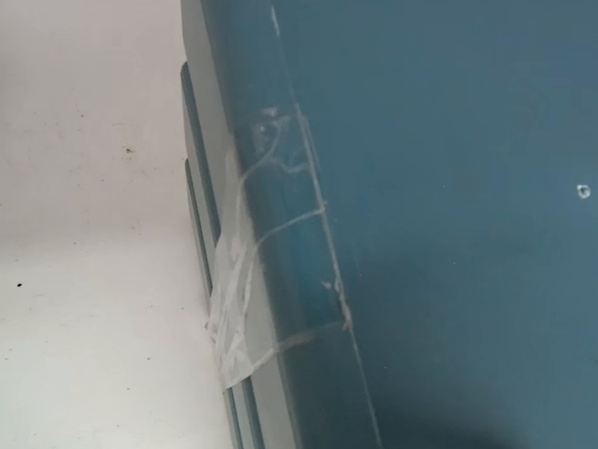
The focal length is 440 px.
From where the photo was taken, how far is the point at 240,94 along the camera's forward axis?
3.95 inches

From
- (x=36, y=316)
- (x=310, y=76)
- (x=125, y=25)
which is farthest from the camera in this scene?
(x=125, y=25)

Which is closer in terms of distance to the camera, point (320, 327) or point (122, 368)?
point (320, 327)

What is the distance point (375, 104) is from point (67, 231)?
260 millimetres

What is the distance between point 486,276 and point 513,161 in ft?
0.11

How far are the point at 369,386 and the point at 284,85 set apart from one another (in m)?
0.06

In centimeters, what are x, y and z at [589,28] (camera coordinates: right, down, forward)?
(9.8, -6.1, 14.2)

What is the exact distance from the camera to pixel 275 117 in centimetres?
9.8

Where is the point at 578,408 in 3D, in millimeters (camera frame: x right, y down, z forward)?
(69, 42, 97)

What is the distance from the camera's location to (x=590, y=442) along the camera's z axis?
0.09 meters

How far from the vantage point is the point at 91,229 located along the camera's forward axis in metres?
0.31

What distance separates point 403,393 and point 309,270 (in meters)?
0.03

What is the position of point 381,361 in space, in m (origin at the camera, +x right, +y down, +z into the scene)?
(0.018, 0.027, 0.090)

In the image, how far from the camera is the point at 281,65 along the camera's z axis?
10.3cm

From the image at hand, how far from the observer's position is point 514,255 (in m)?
0.11

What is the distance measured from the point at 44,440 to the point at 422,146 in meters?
0.27

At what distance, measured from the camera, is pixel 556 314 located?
10.4cm

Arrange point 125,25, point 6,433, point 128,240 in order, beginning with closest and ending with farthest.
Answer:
1. point 6,433
2. point 128,240
3. point 125,25

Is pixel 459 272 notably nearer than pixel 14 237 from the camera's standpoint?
Yes

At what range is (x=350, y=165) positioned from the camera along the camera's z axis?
0.10 meters

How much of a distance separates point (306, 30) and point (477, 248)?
0.218 ft

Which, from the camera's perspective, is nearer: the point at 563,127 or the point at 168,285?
the point at 563,127

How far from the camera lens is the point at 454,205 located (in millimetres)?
108
